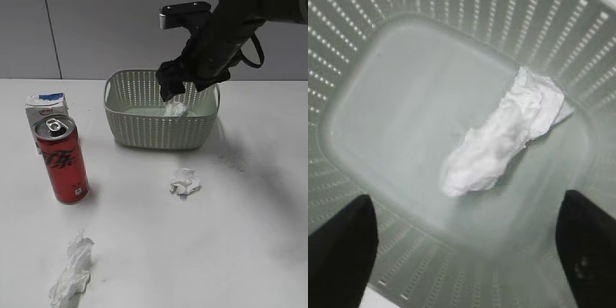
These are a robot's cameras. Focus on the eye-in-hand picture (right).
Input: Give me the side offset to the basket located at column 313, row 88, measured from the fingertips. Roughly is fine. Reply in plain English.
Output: The sideways correction needed to align the end effector with the basket located at column 313, row 88 is 10 cm left.
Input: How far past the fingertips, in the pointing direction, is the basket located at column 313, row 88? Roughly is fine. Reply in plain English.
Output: Projected onto the approach axis, the distance from the fingertips to the basket located at column 313, row 88 comes to 12 cm.
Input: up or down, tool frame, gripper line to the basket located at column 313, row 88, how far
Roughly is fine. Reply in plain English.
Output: On the wrist cam picture, the basket located at column 313, row 88 is away from where the fingers aim, vertically, by 2 cm up.
